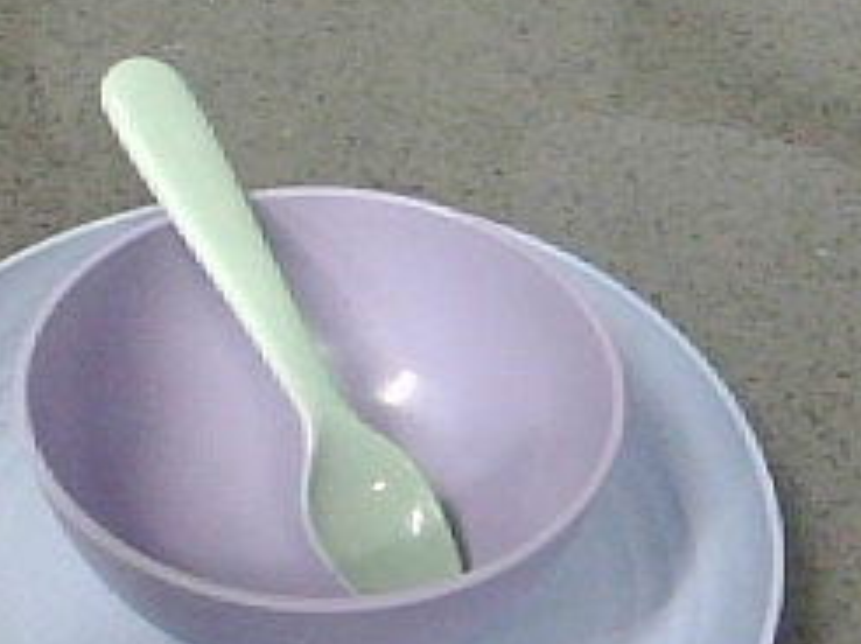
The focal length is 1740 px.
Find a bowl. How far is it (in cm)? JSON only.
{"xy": [467, 351], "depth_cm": 43.8}
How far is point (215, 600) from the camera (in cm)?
33.2
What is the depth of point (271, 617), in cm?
33.4
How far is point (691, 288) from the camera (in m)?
0.499
